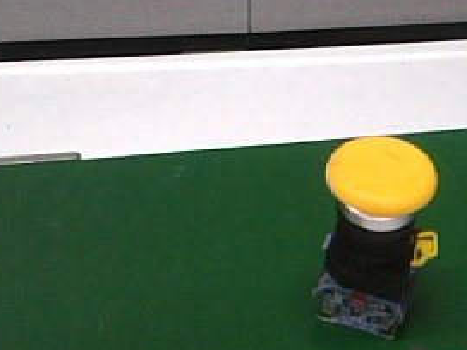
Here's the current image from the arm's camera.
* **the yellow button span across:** 38 mm
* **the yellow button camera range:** 286 mm
